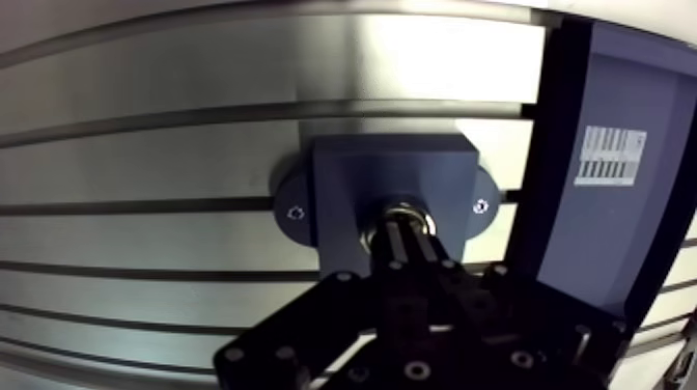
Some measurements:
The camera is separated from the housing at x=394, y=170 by 17 cm.
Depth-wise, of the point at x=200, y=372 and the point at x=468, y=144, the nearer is the point at x=468, y=144.
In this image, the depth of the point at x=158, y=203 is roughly 22 cm.
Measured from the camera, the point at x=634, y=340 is 29 cm away.
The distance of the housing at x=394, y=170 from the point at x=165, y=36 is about 12 cm.
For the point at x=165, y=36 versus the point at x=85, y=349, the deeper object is the point at x=85, y=349.
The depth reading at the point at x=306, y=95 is 18 cm.
